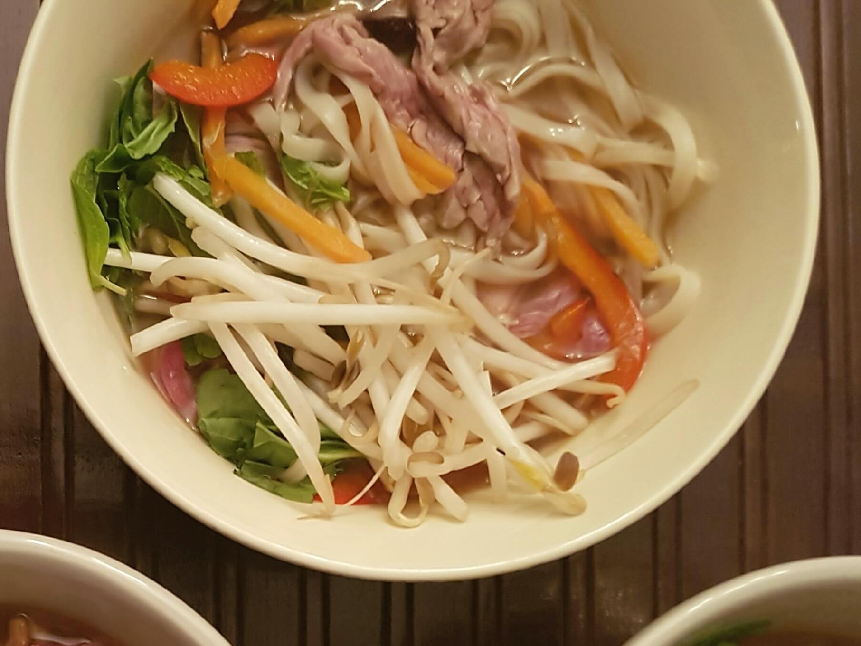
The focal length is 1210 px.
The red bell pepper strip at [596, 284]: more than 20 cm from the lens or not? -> Yes
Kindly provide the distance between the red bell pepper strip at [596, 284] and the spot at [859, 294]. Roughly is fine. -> That's roughly 7 cm.
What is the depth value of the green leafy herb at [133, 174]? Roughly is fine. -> Roughly 26 cm from the viewpoint.
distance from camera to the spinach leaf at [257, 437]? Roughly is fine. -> Maybe 25 cm.
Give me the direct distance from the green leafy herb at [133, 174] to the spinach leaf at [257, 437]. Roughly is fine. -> About 6 cm, straight-line.
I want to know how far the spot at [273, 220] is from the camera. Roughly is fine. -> Maybe 26 cm.
